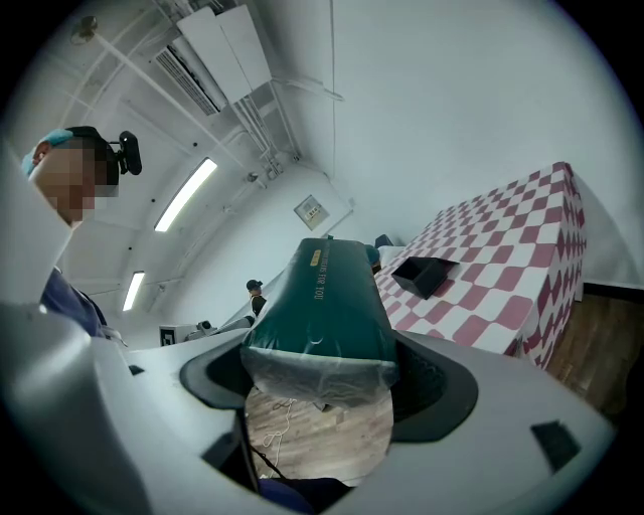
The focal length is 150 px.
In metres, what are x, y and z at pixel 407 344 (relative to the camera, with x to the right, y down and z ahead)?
(0.048, 0.050, 0.071)

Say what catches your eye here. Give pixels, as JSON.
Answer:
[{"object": "packet", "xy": [328, 298]}]

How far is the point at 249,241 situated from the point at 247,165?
1.46 metres

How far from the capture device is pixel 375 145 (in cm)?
115.2

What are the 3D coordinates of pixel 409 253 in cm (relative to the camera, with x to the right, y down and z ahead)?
(59.5, -0.9, 95.2)

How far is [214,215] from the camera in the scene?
8.255ft

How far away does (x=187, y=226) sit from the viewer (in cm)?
229.5

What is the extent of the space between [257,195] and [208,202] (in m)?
0.96

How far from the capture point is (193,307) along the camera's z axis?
3.05m

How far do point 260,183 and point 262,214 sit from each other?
0.61m

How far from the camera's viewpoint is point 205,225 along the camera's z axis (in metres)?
2.52

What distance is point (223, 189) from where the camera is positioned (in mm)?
2311

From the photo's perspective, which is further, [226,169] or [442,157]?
[226,169]

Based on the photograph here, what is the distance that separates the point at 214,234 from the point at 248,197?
1.12 metres

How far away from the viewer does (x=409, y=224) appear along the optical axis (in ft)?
5.62

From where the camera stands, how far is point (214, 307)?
118.61 inches

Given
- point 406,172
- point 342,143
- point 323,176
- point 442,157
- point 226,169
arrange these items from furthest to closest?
1. point 323,176
2. point 226,169
3. point 342,143
4. point 406,172
5. point 442,157

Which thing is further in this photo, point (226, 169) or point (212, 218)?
point (212, 218)
